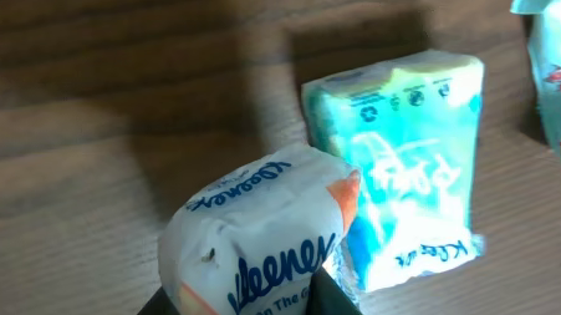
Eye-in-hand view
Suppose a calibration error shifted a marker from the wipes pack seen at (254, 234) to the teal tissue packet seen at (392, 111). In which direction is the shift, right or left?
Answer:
Right
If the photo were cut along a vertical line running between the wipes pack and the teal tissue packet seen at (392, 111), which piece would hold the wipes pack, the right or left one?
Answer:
Left
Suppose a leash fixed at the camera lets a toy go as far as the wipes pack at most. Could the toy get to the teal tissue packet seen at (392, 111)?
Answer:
No
